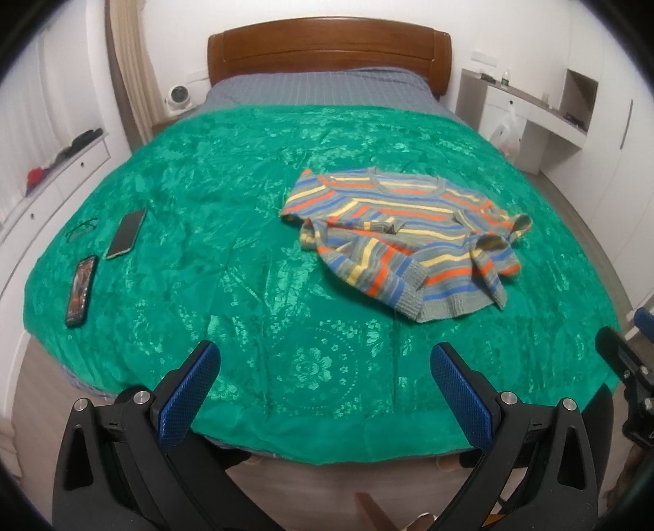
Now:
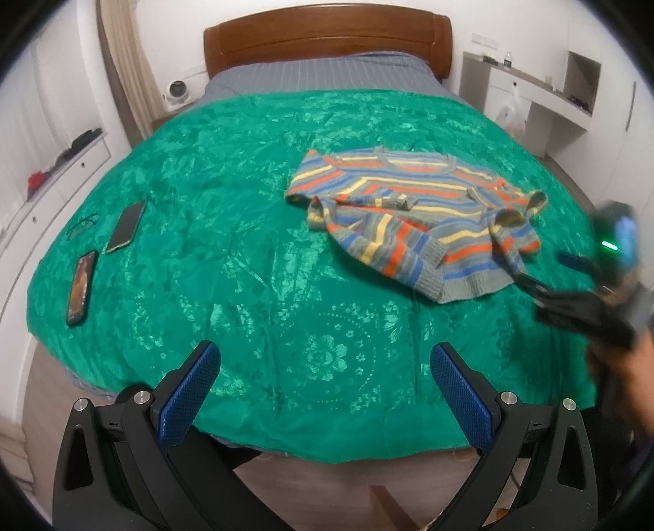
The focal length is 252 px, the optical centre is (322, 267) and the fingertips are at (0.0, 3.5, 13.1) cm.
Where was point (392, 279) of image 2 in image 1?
[375, 299]
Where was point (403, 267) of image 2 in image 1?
[385, 289]
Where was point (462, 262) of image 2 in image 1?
[443, 284]
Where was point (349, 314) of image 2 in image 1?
[335, 329]
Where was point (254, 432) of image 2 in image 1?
[246, 433]
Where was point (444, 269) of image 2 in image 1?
[424, 291]
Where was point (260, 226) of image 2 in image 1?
[256, 243]
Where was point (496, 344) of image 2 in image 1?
[472, 361]
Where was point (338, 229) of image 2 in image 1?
[327, 251]
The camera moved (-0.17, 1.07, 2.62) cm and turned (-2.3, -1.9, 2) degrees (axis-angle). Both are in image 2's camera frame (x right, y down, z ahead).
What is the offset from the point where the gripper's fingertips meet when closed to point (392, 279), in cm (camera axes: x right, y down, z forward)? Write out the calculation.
Same point in image 1: (375, 299)
Lens distortion: small
Corrected for the turn = (375, 299) rotated by (2.3, 1.9, -2) degrees = (384, 287)
Parallax in x = 384 - 392 = -8 px, too small to triangulate
Depth by eye ≈ 25.4 cm
Right of the camera ≈ 7.3 cm
Down from the camera ≈ 1.2 cm
Offset = (right, down, depth) - fingertips = (7.3, 1.2, 25.4) - (0.0, 3.5, 13.1) = (7.3, -2.3, 12.3) cm
Would the fingertips close on that exact spot? no
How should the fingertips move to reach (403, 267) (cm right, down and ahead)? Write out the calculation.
Same point in image 1: (385, 289)
Lens distortion: small
Corrected for the turn = (385, 289) rotated by (2.3, 1.9, -2) degrees = (394, 277)
Parallax in y = 277 - 267 = 10 px
Pixels from centre = 277 - 267 = 10 px
Depth = (focal length * move down - pixels from centre * move ahead) / parallax = (252 * 1.07 - 10 * 2.62) / 10 = (269.64 - 26.2) / 10 = 243.44 / 10 = 24.3 cm
Right of the camera ≈ 8.2 cm
Down from the camera ≈ 0.0 cm
Offset = (right, down, depth) - fingertips = (8.2, 0.0, 24.3) - (0.0, 3.5, 13.1) = (8.2, -3.5, 11.2) cm
Would the fingertips close on that exact spot? no
